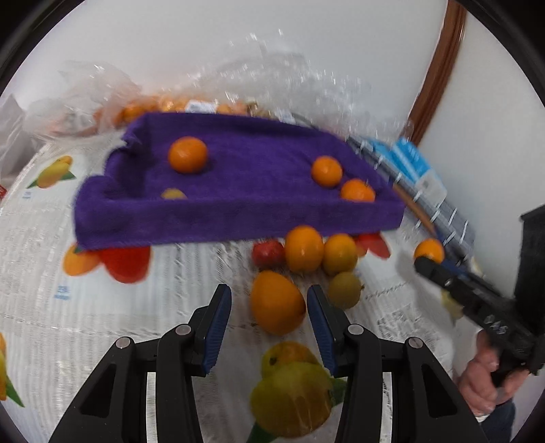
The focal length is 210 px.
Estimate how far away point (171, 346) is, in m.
0.063
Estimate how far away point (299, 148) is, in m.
0.318
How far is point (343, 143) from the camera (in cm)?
32.6
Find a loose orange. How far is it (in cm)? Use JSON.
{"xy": [278, 301], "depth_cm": 11.4}
